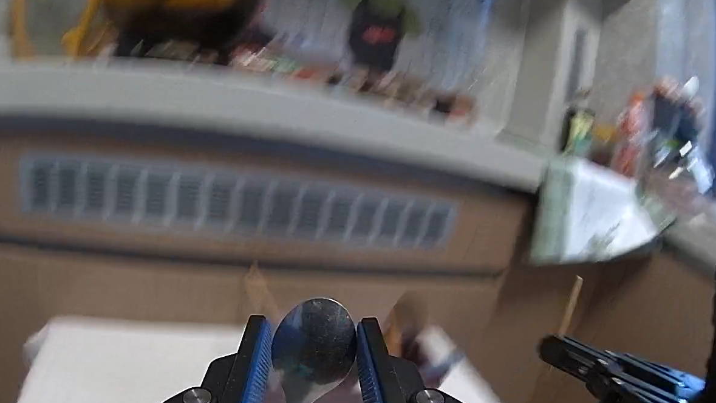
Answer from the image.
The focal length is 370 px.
> Teleop here, how wide is the long slatted vent grille so I can set the jaws, in inches? Digits only.
3.1
> Find the depth of the small shovel-shaped spoon. In inches, please. Digits only.
4.9
> How far do you reckon the small shovel-shaped spoon @ (314, 343) is from the long slatted vent grille @ (180, 197), in inches? Digits only.
13.1
